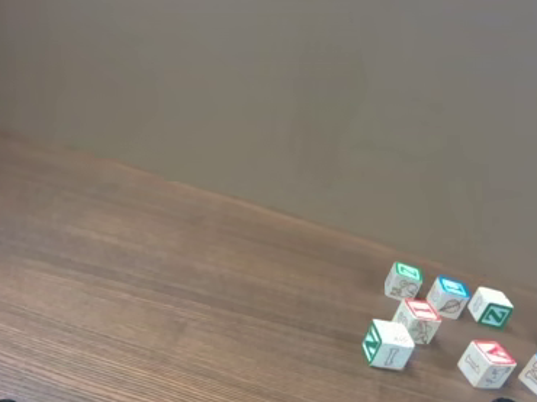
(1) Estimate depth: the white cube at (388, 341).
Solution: Roughly 388 mm
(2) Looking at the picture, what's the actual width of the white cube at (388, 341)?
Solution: Roughly 40 mm
